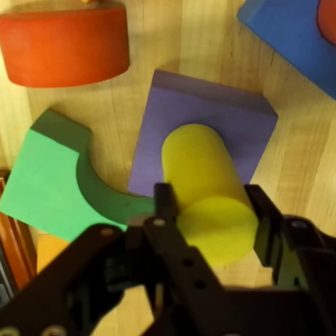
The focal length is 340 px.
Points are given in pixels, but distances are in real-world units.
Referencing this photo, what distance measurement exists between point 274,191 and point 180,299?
0.209 meters

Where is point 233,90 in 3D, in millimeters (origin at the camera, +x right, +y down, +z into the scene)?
(42, -50, 225)

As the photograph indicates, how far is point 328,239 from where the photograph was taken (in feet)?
0.422

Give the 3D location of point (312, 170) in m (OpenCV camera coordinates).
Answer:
(0.107, 0.002, 0.264)

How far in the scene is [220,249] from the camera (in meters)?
0.148

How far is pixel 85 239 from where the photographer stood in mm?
111

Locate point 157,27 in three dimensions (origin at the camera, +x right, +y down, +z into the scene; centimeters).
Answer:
(-0.7, -8.8, 21.3)

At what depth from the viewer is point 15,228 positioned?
285 mm

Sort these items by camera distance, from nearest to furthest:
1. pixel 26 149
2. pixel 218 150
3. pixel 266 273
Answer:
pixel 218 150 → pixel 26 149 → pixel 266 273

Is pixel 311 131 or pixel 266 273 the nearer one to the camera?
pixel 311 131

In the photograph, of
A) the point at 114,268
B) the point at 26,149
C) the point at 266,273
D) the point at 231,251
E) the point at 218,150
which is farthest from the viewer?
the point at 266,273

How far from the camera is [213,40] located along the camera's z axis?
0.217 m

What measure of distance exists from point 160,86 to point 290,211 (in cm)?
15.9

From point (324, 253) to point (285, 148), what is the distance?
0.162m

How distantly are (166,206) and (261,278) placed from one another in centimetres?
22.6

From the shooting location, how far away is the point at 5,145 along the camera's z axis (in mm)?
259

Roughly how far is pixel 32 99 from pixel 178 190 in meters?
0.145

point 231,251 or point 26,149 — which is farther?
point 26,149

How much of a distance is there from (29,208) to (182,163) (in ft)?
0.437

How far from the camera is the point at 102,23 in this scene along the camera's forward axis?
0.613ft

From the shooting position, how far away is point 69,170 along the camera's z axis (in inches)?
8.76

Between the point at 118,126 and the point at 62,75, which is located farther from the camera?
the point at 118,126

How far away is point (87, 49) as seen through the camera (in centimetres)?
18.7
